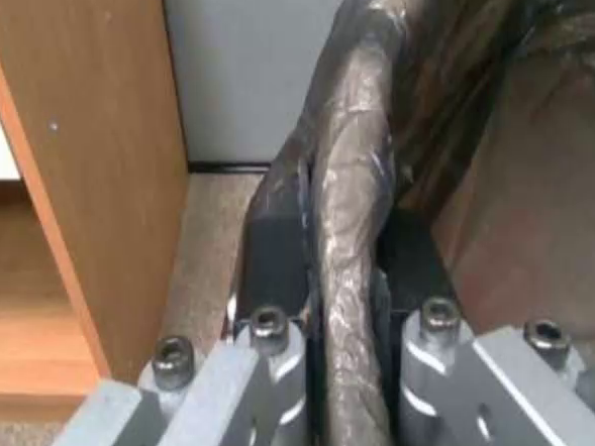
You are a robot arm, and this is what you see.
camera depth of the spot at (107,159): 38.0 cm
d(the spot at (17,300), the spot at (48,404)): 9.1 cm
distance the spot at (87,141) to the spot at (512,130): 28.0 cm
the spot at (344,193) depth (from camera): 11.5 cm
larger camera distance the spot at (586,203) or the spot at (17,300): The spot at (17,300)
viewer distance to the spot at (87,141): 34.7 cm
